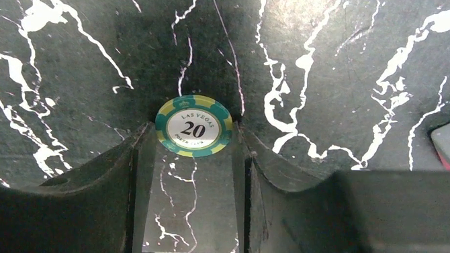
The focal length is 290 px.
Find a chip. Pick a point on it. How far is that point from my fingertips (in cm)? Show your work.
Where the fingertips would meet: at (193, 129), depth ≈ 14.9 cm
Chip: at (193, 120), depth ≈ 14.4 cm
Forward = object depth − fingertip depth = 14.4 − 14.9 = -0.5 cm
Right of the fingertips ≈ 0.0 cm
Down from the fingertips ≈ -0.5 cm
Straight-line distance = √(forward² + right² + down²) = √((-0.5)² + 0.0² + (-0.5)²) = 0.7 cm
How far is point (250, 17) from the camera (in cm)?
11.7
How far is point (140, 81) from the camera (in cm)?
13.5
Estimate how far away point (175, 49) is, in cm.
12.5
